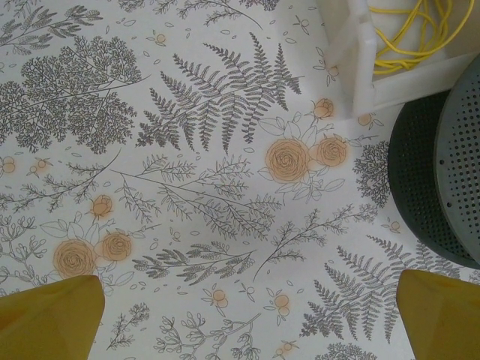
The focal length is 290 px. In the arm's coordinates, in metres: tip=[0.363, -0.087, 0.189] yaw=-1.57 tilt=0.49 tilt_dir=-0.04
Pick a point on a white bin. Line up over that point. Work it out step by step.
White bin: at (350, 56)
Where the gripper would land: (243, 224)
Gap right in the image ~ 0.089 m
Gap up in the image ~ 0.137 m
Image right, in the arm's axes = (cos(yaw), sin(yaw)) = (cos(-1.57), sin(-1.57)) = (0.001, -1.000)
Image up, in the arm's axes = (-sin(yaw), cos(yaw)) = (1.000, 0.001)
Move = gap right * image right + gap up * image up = 0.089 * (0.001, -1.000) + 0.137 * (1.000, 0.001) = (0.137, -0.089) m
Target = tip + move = (0.363, -0.087) + (0.137, -0.089) = (0.500, -0.176) m
Length of the move = sqrt(0.137**2 + (-0.089)**2) = 0.163 m
Lined up to begin with (within 0.02 m)? 0.163 >= 0.02, so no
